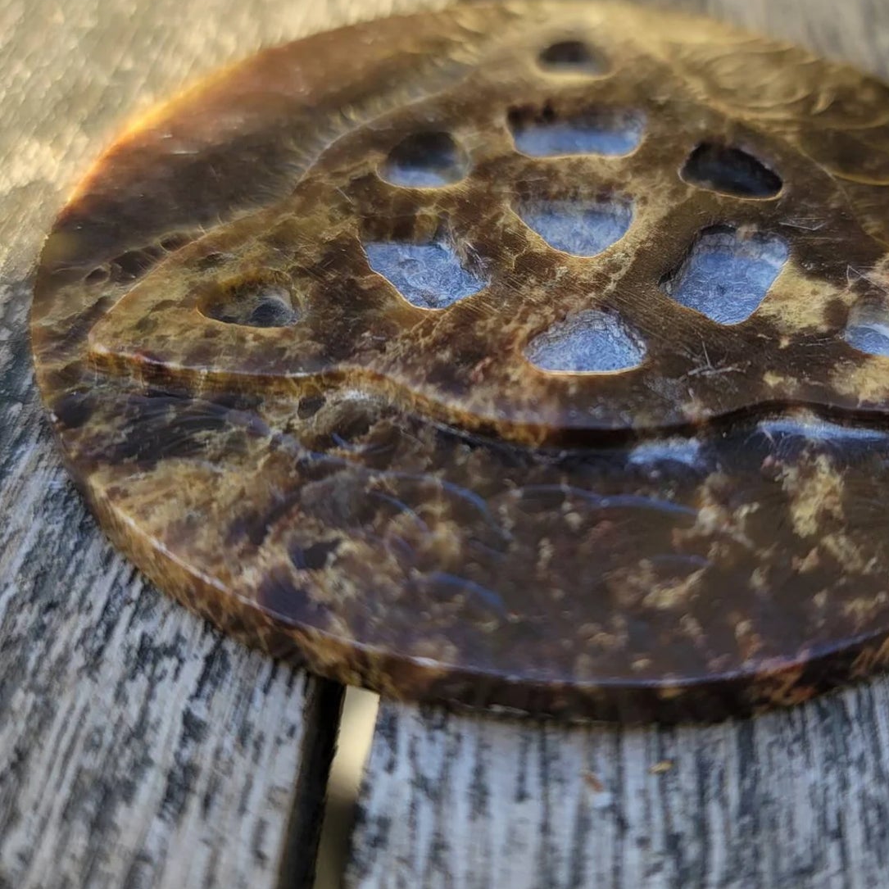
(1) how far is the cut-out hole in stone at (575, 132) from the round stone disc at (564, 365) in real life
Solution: 3.9 centimetres
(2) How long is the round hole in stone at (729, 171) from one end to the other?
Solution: 1.1 centimetres
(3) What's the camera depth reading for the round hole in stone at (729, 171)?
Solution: 18.1 centimetres
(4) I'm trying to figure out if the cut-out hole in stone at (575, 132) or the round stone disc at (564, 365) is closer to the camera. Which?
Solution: The round stone disc
